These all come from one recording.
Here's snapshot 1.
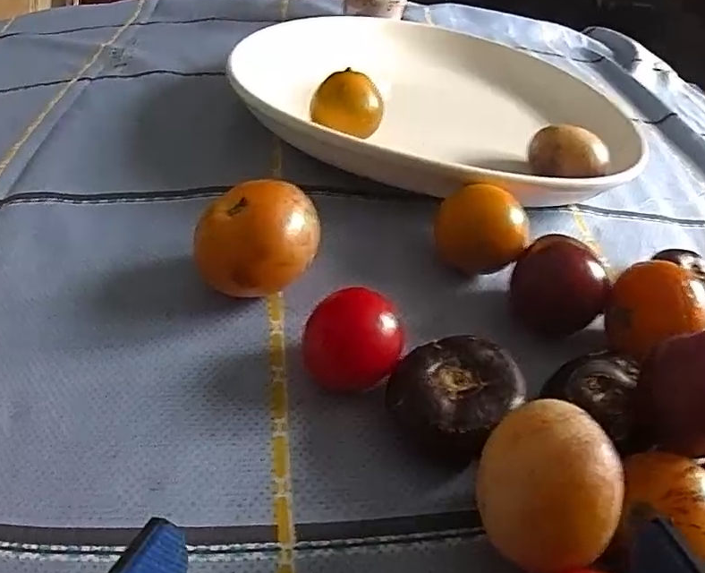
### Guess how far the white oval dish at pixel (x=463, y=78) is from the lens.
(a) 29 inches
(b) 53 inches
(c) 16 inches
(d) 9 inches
(c)

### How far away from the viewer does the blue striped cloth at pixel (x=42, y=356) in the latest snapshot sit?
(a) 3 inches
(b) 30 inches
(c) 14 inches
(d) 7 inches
(d)

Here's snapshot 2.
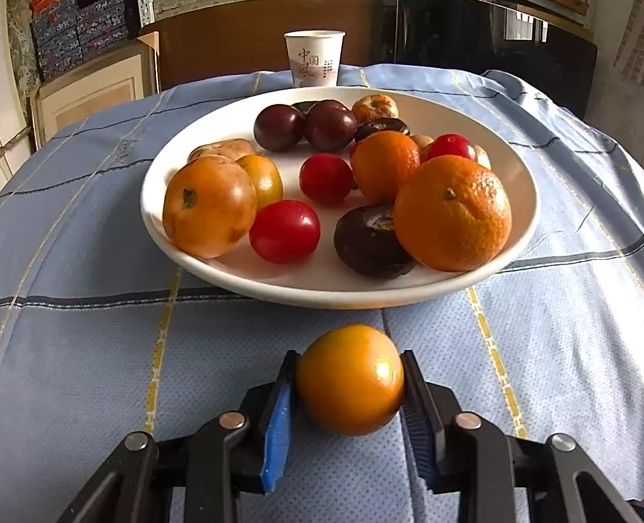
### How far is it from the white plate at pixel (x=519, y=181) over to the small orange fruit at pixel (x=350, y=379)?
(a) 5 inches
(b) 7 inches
(b)

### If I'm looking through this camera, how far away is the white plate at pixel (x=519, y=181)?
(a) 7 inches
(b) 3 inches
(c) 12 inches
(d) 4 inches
(a)

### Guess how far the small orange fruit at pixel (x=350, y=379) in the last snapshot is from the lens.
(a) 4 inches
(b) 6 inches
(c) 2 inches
(a)

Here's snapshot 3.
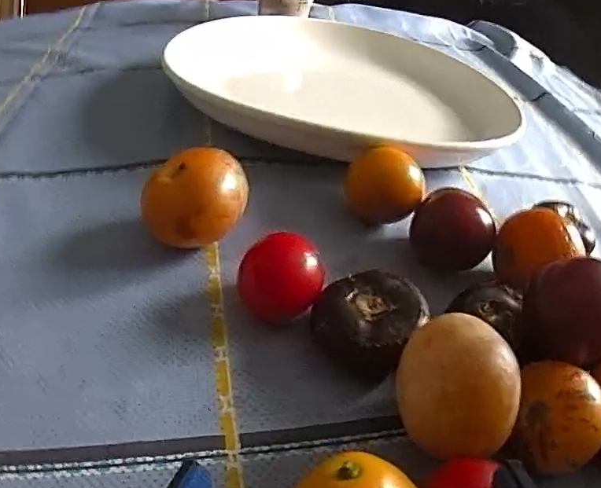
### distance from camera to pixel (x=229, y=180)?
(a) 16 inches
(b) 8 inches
(b)

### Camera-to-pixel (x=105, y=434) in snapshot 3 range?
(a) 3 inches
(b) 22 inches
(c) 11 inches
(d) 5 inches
(d)

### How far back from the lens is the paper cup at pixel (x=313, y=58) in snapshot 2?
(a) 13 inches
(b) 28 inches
(a)

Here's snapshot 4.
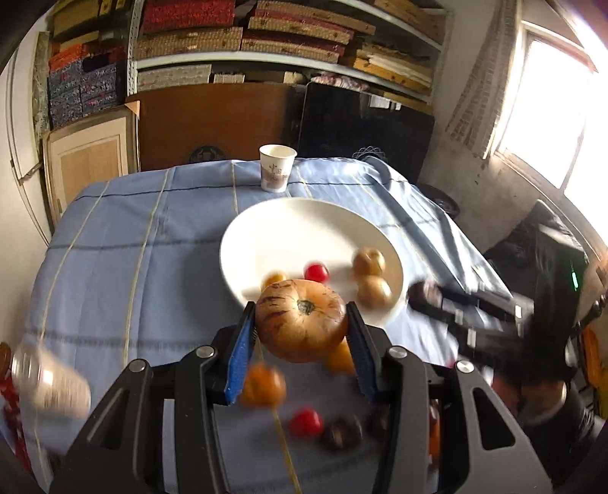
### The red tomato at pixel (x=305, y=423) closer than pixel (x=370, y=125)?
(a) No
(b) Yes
(b)

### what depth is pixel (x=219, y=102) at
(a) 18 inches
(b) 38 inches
(b)

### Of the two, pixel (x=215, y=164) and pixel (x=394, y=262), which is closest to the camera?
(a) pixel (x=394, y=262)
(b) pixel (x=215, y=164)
(a)

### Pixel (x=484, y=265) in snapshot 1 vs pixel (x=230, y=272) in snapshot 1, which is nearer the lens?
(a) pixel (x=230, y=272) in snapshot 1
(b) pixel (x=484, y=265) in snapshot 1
(a)

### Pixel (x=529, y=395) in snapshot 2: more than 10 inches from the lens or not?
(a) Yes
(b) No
(b)

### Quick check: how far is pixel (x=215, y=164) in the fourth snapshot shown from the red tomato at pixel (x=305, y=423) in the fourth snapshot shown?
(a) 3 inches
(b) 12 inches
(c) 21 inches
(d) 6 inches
(c)

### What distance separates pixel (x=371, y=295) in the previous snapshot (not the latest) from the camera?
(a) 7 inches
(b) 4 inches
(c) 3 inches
(a)

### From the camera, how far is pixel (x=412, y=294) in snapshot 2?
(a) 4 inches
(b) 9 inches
(a)

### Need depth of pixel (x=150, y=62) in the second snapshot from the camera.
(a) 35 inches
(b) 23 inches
(a)

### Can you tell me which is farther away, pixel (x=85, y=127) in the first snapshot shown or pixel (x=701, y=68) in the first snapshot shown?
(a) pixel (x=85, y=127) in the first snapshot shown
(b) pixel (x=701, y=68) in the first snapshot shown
(b)

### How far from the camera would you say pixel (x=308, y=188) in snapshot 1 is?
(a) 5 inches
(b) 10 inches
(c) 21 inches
(b)

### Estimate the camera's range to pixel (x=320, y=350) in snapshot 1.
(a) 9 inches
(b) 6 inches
(b)

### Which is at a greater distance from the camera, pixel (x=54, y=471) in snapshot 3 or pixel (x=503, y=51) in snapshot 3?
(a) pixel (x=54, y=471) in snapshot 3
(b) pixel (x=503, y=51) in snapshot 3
(b)

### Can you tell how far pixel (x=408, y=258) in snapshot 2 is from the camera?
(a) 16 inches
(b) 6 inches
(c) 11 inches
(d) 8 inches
(b)

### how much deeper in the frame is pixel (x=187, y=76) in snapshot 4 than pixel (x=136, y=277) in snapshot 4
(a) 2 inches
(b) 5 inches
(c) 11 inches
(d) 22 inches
(d)

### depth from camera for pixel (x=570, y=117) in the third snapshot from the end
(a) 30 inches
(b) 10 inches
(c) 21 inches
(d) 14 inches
(d)

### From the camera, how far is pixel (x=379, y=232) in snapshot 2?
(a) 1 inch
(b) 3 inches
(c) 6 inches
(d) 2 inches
(c)

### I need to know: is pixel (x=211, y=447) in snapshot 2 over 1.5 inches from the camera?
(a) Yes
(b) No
(a)

